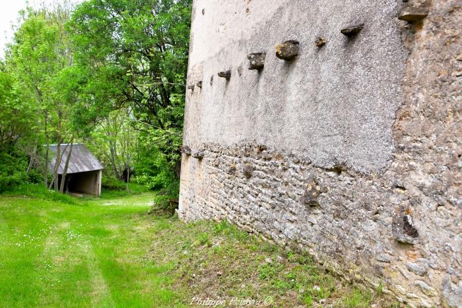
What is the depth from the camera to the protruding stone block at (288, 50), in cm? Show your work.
Opposite edges: (275, 50), (299, 50)
Actual span across the line of sight ≈ 31.2 cm
Apparent span = 299 - 275 = 24 px
Focal length ≈ 360 px
Distance = focal length * actual span / apparent span = 360 * 31.2 / 24 = 468.0 cm
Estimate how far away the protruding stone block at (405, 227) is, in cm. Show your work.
Opposite edges: (399, 207), (413, 244)
Actual span across the line of sight ≈ 33.5 cm
Apparent span = sqrt((413 - 399)^2 + (244 - 207)^2) = 40 px
Distance = focal length * actual span / apparent span = 360 * 33.5 / 40 = 301.5 cm
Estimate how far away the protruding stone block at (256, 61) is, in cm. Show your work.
Opposite edges: (246, 57), (265, 57)
Actual span across the line of sight ≈ 29.5 cm
Apparent span = 265 - 246 = 19 px
Distance = focal length * actual span / apparent span = 360 * 29.5 / 19 = 558.9 cm
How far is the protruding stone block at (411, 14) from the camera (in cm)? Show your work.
Opposite edges: (399, 14), (427, 14)
Actual span across the line of sight ≈ 23.5 cm
Apparent span = 427 - 399 = 28 px
Distance = focal length * actual span / apparent span = 360 * 23.5 / 28 = 302.1 cm
